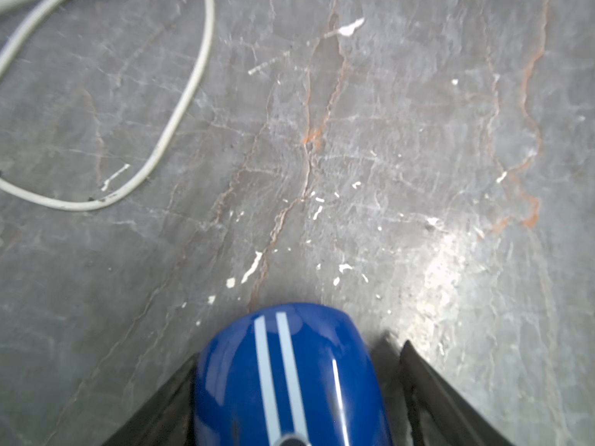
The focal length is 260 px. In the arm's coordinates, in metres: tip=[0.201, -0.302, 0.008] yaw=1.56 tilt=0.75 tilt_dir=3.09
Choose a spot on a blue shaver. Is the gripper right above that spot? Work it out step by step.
Blue shaver: at (288, 384)
Where the gripper would land: (303, 363)
Gap right in the image ≈ -0.005 m
Gap up in the image ≈ 0.001 m
Image right, in the arm's axes = (cos(yaw), sin(yaw)) = (cos(1.56), sin(1.56)) = (0.011, 1.000)
Image up, in the arm's axes = (-sin(yaw), cos(yaw)) = (-1.000, 0.011)
Move = gap right · image right + gap up · image up = -0.005 · (0.011, 1.000) + 0.001 · (-1.000, 0.011) = (-0.001, -0.005) m
Goal = tip + move = (0.201, -0.302) + (-0.001, -0.005) = (0.200, -0.307) m
Length of the move = √((-0.001)² + (-0.005)²) = 0.005 m
Lined up (within 0.02 m)? 0.005 < 0.02, so yes
